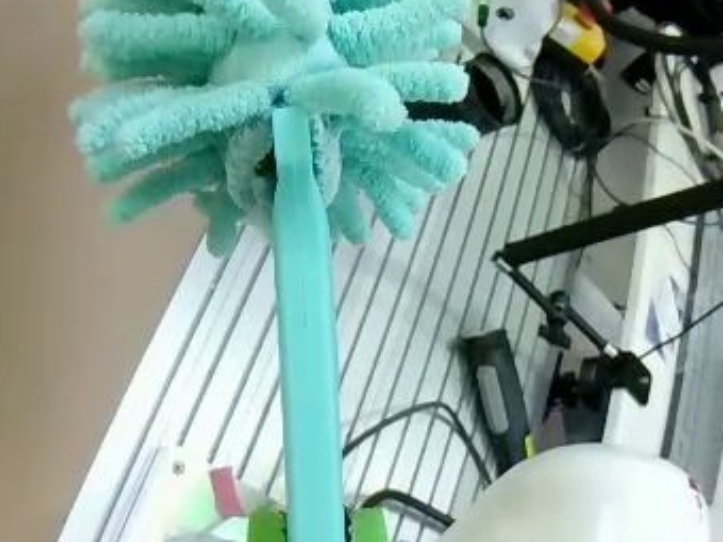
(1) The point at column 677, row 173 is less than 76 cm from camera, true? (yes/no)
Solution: no
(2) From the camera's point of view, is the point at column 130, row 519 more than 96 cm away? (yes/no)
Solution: no
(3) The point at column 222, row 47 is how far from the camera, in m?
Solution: about 0.152 m
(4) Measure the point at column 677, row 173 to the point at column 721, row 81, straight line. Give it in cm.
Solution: about 159.6 cm
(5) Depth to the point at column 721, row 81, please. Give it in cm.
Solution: about 233.8 cm
